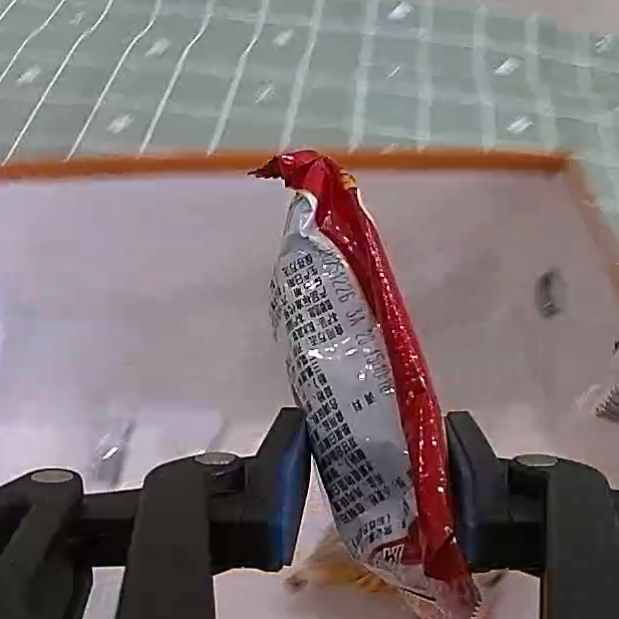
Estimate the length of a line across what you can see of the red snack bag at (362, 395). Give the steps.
Actual size ≈ 2.3 cm
Endpoints: (305, 414), (428, 375)
Size in pixels = √((428 − 305)² + (414 − 375)²) = 129 px
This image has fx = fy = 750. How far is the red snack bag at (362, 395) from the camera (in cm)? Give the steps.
Depth = focal length × actual size ÷ size in pixels = 750 × 2.3 ÷ 129 = 13.4 cm
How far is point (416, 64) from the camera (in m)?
0.58
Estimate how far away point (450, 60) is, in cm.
58.7
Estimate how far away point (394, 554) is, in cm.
12.5
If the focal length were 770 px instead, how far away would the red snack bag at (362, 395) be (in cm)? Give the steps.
Depth = focal length × actual size ÷ size in pixels = 770 × 2.3 ÷ 129 = 13.7 cm
